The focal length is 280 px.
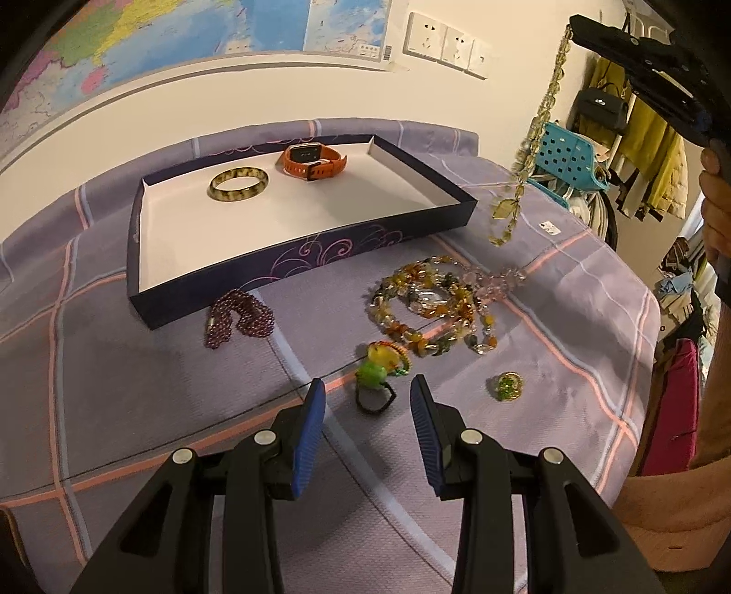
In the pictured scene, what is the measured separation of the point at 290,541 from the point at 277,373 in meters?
0.09

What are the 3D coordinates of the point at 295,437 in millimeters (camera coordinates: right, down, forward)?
(-21, 37, 77)

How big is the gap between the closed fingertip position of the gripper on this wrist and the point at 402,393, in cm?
2.4

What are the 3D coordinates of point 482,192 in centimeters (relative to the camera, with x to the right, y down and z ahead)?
(16.4, -17.5, 34.4)

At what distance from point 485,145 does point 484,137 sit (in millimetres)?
26

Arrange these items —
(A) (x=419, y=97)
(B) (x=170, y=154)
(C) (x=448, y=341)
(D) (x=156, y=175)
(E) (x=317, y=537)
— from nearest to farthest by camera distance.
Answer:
(E) (x=317, y=537), (C) (x=448, y=341), (D) (x=156, y=175), (B) (x=170, y=154), (A) (x=419, y=97)

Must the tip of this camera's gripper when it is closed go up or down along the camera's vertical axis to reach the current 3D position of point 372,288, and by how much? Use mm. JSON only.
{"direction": "up", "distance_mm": 53}

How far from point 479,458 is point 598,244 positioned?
47.3 cm

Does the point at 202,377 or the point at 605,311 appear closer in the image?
the point at 202,377

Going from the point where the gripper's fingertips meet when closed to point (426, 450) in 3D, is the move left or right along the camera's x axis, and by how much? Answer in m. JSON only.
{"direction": "right", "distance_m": 0.021}

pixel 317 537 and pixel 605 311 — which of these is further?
pixel 605 311

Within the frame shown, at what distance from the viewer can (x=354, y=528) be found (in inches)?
3.79

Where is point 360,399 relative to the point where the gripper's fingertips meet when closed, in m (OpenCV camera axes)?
(-0.003, 0.008, 0.008)

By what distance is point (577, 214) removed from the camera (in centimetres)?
68.8

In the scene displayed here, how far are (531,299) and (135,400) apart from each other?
29.4cm

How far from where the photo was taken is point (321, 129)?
13.39 inches

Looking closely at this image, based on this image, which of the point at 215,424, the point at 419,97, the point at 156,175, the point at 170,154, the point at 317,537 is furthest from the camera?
the point at 419,97

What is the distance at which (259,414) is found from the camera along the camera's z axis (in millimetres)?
124

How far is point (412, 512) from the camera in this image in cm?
10.4

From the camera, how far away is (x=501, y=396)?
0.15 meters

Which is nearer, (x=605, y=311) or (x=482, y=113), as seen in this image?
(x=605, y=311)

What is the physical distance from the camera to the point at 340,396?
0.14 metres

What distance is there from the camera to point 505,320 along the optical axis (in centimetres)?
19.1

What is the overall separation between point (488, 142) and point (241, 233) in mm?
702

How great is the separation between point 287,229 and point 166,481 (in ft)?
0.65

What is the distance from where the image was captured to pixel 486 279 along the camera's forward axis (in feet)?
0.71

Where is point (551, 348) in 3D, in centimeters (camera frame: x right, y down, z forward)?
(14.2, 2.5, 18.0)
